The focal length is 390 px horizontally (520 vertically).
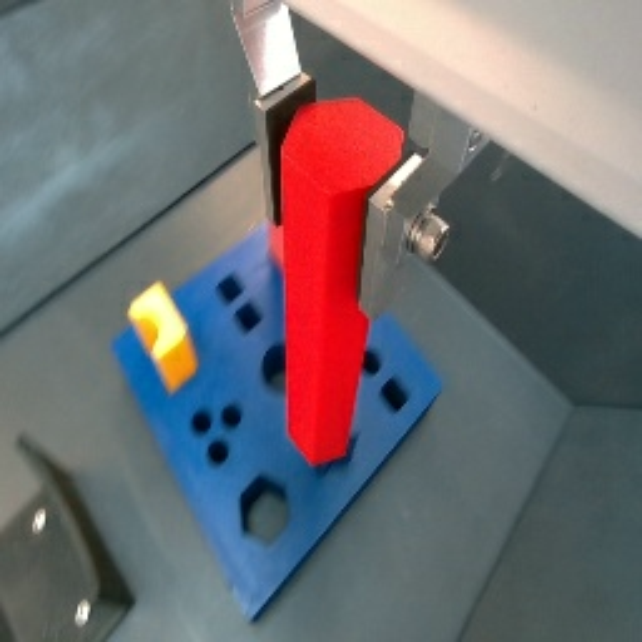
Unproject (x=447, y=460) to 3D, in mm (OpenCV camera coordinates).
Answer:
(136, 106, 396)

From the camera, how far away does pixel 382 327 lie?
0.396m

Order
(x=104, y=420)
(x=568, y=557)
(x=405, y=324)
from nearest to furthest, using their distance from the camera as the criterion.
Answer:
(x=568, y=557), (x=104, y=420), (x=405, y=324)

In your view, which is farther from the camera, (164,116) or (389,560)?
(164,116)

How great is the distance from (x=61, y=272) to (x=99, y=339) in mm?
80

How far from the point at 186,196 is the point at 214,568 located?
1.133 feet

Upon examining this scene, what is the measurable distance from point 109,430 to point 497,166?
17.32 inches

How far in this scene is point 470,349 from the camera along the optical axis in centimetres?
44.8

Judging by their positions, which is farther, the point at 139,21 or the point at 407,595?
the point at 139,21

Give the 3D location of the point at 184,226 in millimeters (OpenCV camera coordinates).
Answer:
(-165, -90, 497)

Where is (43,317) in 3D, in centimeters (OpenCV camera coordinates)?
(-30.4, -0.3, 43.6)

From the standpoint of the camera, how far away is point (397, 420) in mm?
357

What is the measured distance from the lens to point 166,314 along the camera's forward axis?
1.083 ft

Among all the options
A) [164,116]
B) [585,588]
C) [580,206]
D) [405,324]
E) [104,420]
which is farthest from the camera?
[164,116]

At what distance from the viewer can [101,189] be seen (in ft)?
1.517

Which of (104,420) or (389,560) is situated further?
(104,420)

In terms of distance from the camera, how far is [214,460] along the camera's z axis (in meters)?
0.352

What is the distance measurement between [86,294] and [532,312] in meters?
0.501

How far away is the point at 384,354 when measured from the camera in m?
0.384

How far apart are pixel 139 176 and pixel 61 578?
336 millimetres

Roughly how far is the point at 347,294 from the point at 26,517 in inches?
14.37

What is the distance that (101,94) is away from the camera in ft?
1.503

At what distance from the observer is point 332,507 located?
32.4cm
